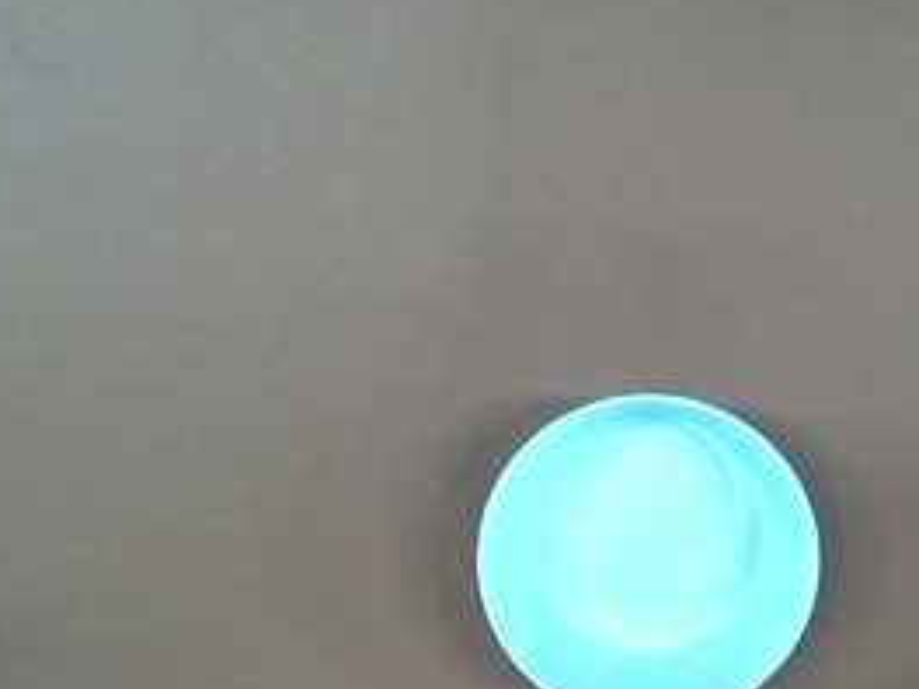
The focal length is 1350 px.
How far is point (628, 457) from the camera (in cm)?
50.4
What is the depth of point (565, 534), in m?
0.510
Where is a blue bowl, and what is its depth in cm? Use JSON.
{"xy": [649, 527], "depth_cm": 51.1}
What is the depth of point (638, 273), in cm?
49.2
